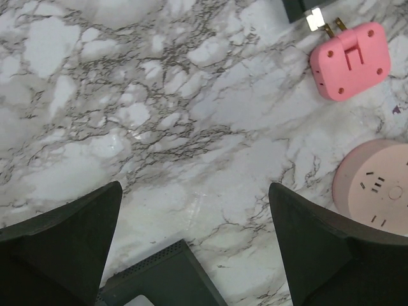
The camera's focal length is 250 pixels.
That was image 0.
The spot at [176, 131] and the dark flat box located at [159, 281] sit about 16 cm from each other.
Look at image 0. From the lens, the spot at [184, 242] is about 27 cm away.
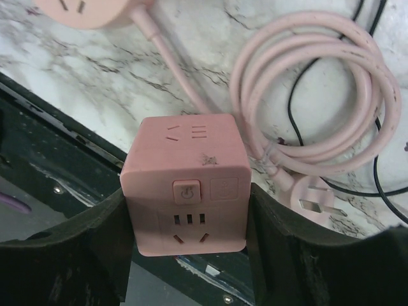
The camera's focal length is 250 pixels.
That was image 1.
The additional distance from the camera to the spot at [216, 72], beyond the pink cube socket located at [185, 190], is 6 cm.
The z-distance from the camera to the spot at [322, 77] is 15 cm.
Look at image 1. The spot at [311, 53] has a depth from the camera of 14 cm.
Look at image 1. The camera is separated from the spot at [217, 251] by 13 cm.
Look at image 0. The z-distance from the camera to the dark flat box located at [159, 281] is 26 cm.
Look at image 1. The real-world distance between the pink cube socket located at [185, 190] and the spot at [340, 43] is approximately 12 cm.
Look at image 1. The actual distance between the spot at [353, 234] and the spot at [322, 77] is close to 13 cm.
